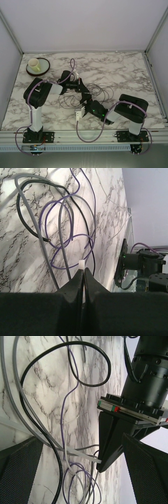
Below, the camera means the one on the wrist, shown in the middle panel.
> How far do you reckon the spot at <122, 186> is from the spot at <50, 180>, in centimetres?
42.7 centimetres
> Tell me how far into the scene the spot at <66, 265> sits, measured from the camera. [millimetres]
205 millimetres
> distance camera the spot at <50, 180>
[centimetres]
17.2 centimetres
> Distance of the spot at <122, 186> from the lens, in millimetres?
520 millimetres
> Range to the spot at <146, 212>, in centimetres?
67.6 centimetres
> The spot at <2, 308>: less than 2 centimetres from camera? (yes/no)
no
